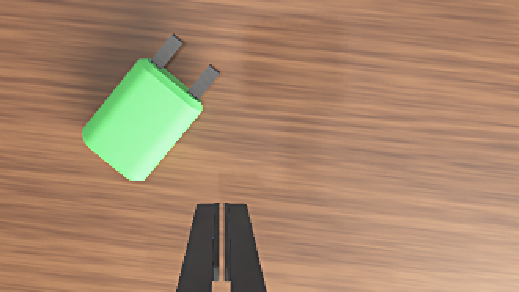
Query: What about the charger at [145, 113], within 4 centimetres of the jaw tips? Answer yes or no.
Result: no
